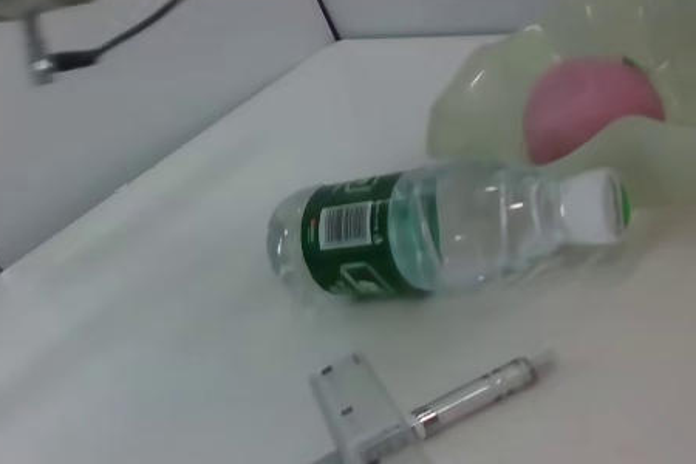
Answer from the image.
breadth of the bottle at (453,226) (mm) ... 60
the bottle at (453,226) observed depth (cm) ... 43.1
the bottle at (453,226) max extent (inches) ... 7.1
